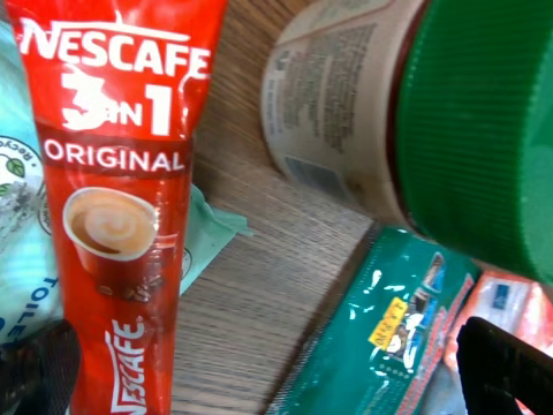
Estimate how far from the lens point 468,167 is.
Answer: 2.4 inches
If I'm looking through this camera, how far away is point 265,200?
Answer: 5.3 inches
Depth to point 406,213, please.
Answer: 3.2 inches
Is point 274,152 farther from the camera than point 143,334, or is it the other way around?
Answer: point 274,152
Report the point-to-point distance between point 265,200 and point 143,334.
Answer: 2.5 inches
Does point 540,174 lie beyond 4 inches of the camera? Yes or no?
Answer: no
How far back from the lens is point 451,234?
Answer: 3.0 inches
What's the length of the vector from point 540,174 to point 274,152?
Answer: 3.1 inches
